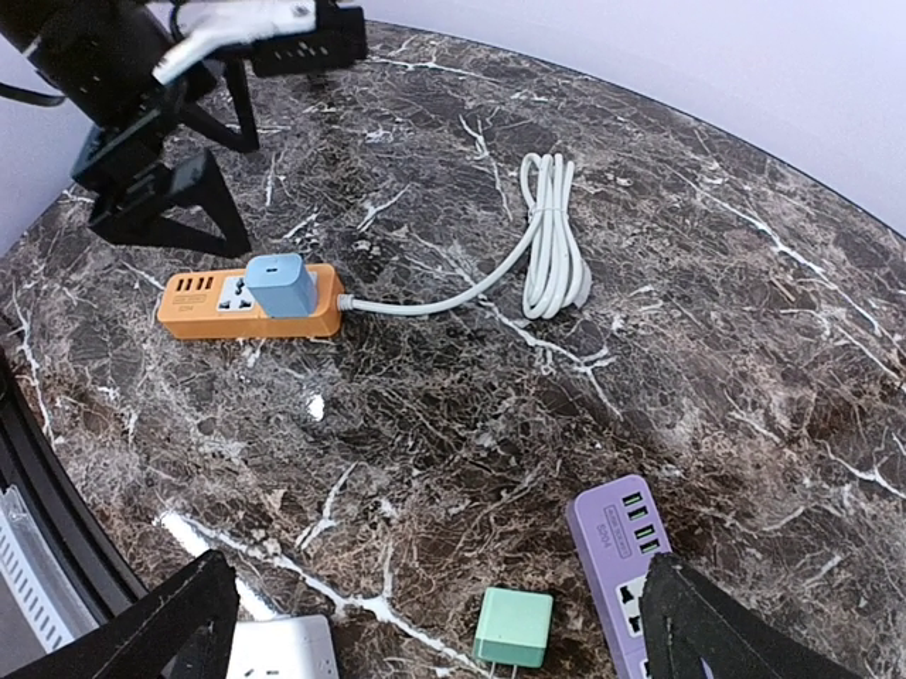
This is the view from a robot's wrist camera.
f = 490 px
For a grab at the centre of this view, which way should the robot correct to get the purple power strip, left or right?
right

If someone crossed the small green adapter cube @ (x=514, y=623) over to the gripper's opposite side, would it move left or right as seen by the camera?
left

